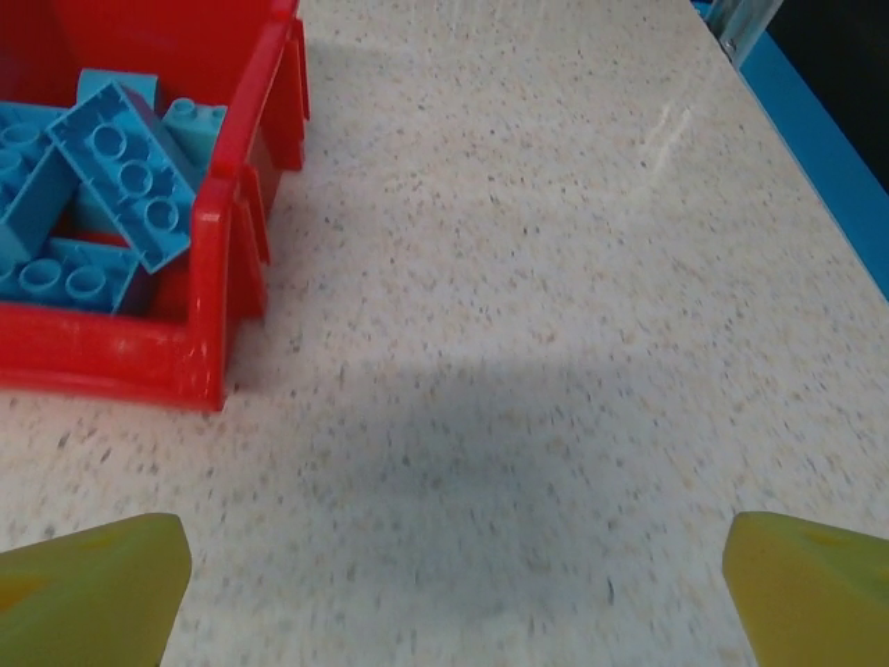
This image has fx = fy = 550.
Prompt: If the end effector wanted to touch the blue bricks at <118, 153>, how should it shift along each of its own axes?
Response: 0.122 m to the left, 0.046 m up and 0.139 m forward

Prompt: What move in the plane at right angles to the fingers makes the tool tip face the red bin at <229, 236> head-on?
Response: 0.066 m to the left and 0.028 m up

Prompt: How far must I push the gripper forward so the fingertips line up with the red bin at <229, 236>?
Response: Approx. 0.090 m

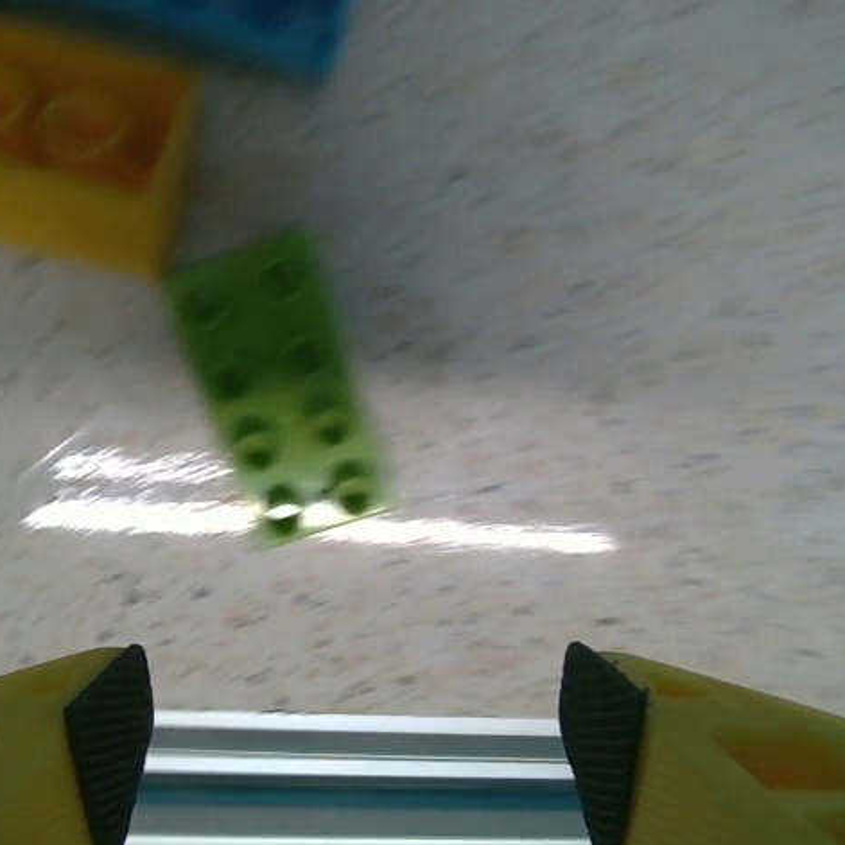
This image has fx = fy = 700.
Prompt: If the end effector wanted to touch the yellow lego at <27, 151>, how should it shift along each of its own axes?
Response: 0.053 m to the left, 0.062 m up and 0.050 m forward

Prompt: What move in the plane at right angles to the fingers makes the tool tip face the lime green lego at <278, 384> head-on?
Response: 0.017 m to the left and 0.015 m up

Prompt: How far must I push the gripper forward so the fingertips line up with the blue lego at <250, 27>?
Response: Approx. 0.066 m

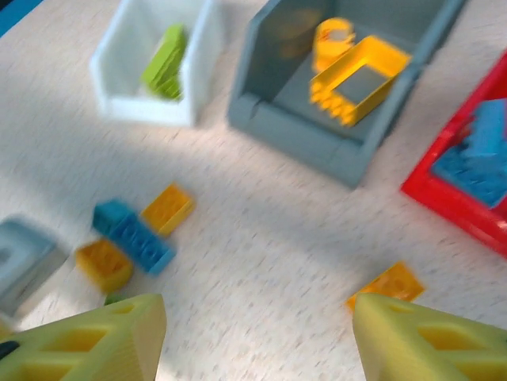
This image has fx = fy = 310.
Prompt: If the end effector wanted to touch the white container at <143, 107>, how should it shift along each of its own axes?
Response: 0.130 m to the left, 0.004 m up and 0.293 m forward

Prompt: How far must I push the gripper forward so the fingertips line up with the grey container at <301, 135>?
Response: Approx. 0.223 m

